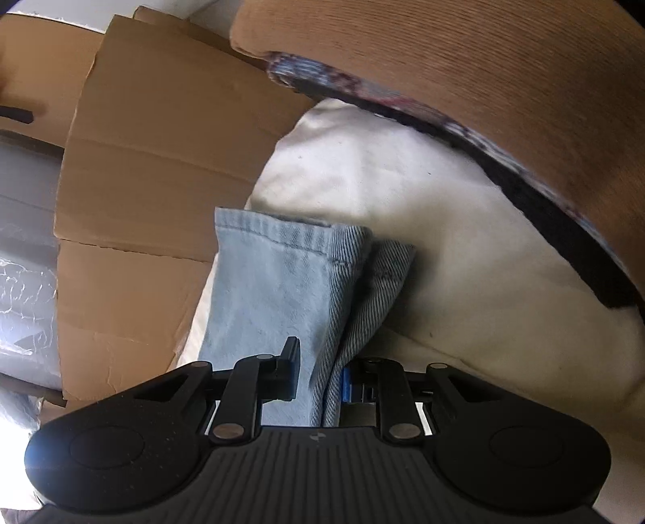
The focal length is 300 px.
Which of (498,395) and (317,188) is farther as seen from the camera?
(317,188)

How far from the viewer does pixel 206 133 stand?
0.226m

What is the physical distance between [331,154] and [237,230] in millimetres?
87

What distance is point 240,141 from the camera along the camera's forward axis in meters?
0.244

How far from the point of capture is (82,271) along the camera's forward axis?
0.920 ft

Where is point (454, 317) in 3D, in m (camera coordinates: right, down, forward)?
(0.056, 0.019, 0.114)

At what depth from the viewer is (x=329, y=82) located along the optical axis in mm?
66

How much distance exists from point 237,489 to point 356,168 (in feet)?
0.547

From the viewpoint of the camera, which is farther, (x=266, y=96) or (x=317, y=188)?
(x=266, y=96)

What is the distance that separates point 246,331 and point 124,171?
182 mm

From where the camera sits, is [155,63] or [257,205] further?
[257,205]

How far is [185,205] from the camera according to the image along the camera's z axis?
272mm

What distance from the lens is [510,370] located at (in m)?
0.091

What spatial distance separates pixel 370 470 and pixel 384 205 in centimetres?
13.1

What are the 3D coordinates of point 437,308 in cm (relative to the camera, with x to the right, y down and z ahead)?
(5.1, 1.6, 12.1)

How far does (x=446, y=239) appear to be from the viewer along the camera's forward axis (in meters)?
0.121

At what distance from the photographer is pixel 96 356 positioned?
16.01 inches
